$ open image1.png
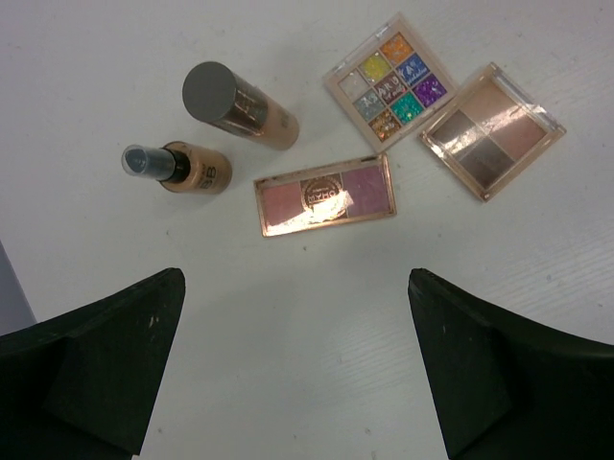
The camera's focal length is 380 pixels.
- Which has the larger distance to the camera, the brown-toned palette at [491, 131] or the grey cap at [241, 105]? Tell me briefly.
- The brown-toned palette, it's more distant.
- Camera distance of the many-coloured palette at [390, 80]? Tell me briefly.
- That's 27cm.
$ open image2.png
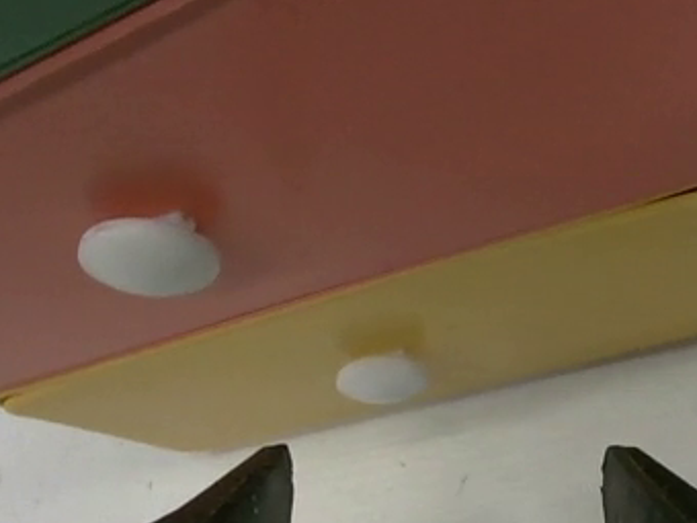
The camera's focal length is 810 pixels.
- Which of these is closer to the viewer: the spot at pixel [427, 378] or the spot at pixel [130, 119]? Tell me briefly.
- The spot at pixel [130, 119] is closer to the camera.
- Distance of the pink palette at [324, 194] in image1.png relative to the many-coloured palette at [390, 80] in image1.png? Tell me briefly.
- Around 9cm, point to point.
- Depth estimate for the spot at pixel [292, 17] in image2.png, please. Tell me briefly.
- Somewhere near 10cm.
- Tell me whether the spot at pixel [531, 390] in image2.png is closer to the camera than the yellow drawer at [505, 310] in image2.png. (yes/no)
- no
